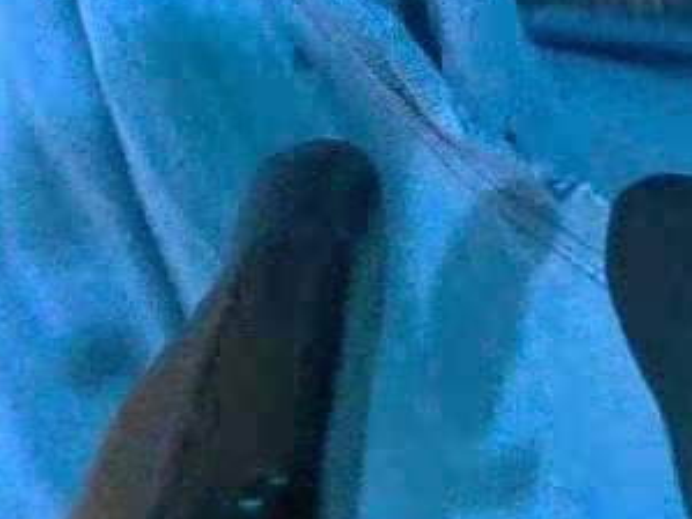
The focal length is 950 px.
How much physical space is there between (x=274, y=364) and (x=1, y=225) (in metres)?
0.10

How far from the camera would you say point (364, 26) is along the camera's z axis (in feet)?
0.34

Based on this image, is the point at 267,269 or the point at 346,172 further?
the point at 346,172

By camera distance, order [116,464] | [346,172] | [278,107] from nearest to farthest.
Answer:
[116,464] → [346,172] → [278,107]

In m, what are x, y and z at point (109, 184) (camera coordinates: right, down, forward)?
(-0.033, -0.011, 0.136)

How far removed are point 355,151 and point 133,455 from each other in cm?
4.5

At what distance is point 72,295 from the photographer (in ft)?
0.47

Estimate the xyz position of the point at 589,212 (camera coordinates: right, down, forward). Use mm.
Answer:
(28, -5, 106)

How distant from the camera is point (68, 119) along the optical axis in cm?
13.7

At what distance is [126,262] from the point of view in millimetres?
138

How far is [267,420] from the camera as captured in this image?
64 mm

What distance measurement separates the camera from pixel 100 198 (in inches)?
5.43

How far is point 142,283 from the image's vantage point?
138 mm

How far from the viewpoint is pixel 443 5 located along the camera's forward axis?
10.2 cm

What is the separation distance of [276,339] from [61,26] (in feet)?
0.28

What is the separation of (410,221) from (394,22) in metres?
0.02

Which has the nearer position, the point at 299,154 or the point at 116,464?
the point at 116,464

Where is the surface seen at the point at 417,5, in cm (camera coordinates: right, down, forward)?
(0.8, -2.9, 10.4)

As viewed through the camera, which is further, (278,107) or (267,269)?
(278,107)

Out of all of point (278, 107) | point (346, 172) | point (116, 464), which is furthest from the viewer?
point (278, 107)

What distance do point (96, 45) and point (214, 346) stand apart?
0.07 m

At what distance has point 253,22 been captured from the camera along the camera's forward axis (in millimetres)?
115
